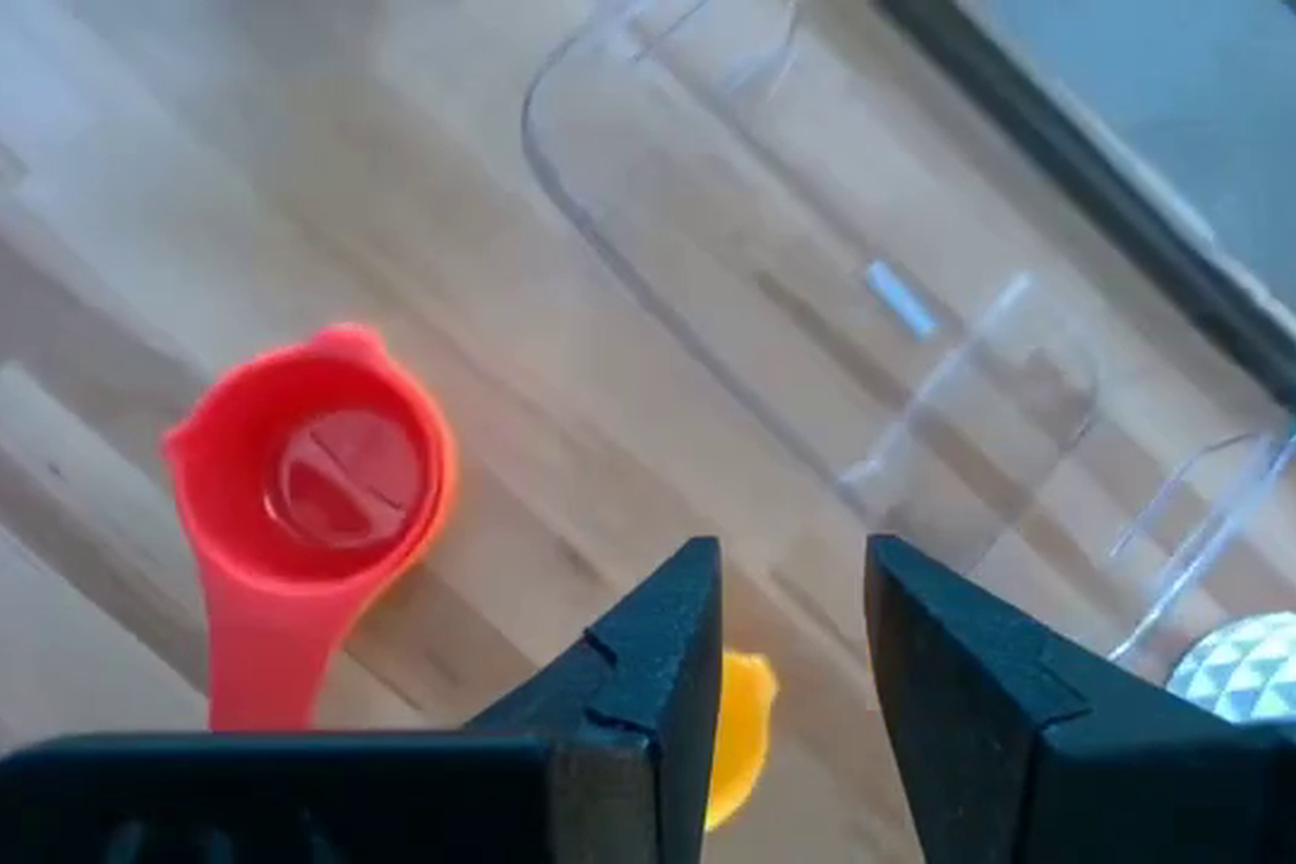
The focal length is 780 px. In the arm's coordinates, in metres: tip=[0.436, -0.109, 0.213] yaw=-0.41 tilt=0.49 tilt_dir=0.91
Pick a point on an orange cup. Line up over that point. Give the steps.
Orange cup: at (310, 454)
Where the gripper would land: (686, 540)
Gap right in the picture ~ -0.140 m
Gap up in the picture ~ 0.032 m
Picture right, in the arm's axes = (cos(yaw), sin(yaw)) = (cos(-0.41), sin(-0.41)) = (0.917, -0.399)
Picture up, in the arm's axes = (-sin(yaw), cos(yaw)) = (0.399, 0.917)
Move = gap right * picture right + gap up * picture up = -0.140 * (0.917, -0.399) + 0.032 * (0.399, 0.917) = (-0.116, 0.085) m
Target = tip + move = (0.436, -0.109) + (-0.116, 0.085) = (0.320, -0.024) m
Length of the move = sqrt((-0.116)**2 + 0.085**2) = 0.144 m
Lined up to begin with (within 0.02 m)? 0.144 >= 0.02, so no
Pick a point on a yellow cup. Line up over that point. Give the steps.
Yellow cup: at (747, 694)
Where the gripper would land: (686, 540)
Gap right in the picture ~ 0.020 m
Gap up in the picture ~ -0.057 m
Picture right, in the arm's axes = (cos(yaw), sin(yaw)) = (cos(-0.41), sin(-0.41)) = (0.917, -0.399)
Picture up, in the arm's axes = (-sin(yaw), cos(yaw)) = (0.399, 0.917)
Move = gap right * picture right + gap up * picture up = 0.020 * (0.917, -0.399) + (-0.057) * (0.399, 0.917) = (-0.004, -0.060) m
Target = tip + move = (0.436, -0.109) + (-0.004, -0.060) = (0.432, -0.169) m
Length of the move = sqrt((-0.004)**2 + (-0.060)**2) = 0.060 m
Lined up to begin with (within 0.02 m)? 0.060 >= 0.02, so no
